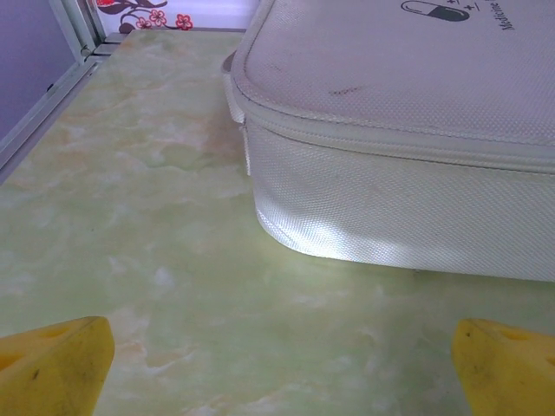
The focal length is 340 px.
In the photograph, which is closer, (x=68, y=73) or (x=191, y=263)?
(x=191, y=263)

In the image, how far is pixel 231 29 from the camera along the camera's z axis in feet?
1.32

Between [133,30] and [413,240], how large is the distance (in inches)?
15.64

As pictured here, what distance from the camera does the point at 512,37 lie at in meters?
0.17

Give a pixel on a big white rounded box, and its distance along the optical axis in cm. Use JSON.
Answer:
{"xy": [408, 130], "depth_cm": 12.4}

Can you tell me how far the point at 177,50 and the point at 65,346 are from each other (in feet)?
1.16

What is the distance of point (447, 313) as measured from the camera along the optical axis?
171 millimetres

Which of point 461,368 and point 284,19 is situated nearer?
point 461,368

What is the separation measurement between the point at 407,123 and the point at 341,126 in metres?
0.02

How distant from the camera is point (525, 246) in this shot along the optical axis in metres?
0.16

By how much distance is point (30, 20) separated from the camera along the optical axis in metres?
0.34

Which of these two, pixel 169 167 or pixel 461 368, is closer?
pixel 461 368

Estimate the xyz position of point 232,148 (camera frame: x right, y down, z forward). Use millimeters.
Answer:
(-34, -44, 256)

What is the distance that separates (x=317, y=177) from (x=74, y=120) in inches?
9.44

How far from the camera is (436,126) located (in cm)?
12.4

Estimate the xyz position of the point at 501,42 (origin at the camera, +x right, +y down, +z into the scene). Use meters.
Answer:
(0.110, -0.081, 0.165)

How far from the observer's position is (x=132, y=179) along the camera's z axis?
0.774 ft

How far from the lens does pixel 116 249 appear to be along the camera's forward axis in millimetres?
199
